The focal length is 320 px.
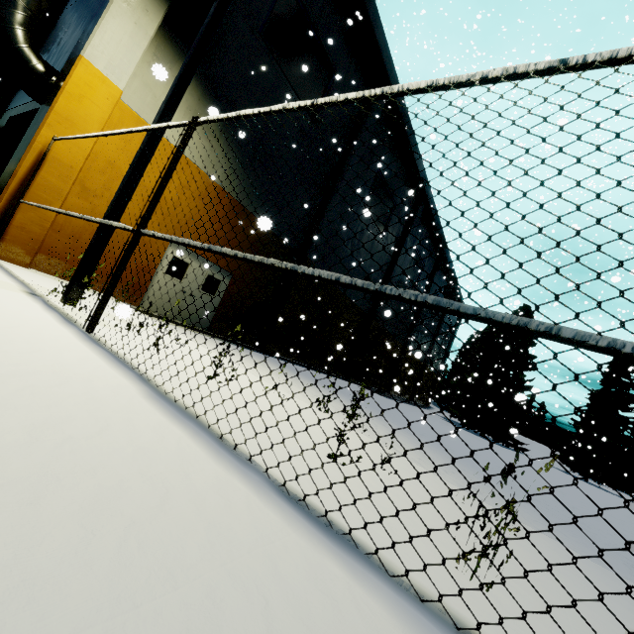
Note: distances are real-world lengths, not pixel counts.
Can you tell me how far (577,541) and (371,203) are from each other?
18.9 m

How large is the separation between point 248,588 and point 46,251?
9963 mm

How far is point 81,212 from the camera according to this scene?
331 inches

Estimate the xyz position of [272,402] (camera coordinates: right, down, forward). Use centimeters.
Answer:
(-58, 113, 419)

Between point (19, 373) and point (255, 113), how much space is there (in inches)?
124

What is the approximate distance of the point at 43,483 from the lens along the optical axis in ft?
3.87

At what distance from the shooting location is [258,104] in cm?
1167

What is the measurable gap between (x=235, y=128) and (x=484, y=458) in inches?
553

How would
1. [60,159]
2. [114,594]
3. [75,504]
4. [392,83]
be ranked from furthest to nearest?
[392,83] > [60,159] > [75,504] > [114,594]

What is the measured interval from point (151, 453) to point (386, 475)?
2254 mm

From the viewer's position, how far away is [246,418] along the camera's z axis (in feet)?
9.93

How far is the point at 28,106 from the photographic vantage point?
36.0 feet

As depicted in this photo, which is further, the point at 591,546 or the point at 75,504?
the point at 591,546

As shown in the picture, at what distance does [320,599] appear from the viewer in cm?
120

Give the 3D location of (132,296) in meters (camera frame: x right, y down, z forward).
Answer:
(-5.55, -0.61, 9.52)

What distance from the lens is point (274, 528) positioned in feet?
4.97

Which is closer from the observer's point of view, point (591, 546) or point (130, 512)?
point (130, 512)

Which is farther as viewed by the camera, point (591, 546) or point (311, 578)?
point (591, 546)

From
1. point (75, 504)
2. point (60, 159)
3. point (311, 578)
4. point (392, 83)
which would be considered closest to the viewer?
point (75, 504)

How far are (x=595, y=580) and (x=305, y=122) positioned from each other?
1562 cm

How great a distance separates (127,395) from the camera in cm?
233

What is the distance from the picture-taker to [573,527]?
17.2ft

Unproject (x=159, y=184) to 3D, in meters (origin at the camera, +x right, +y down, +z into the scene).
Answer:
(-1.99, -1.67, 4.01)
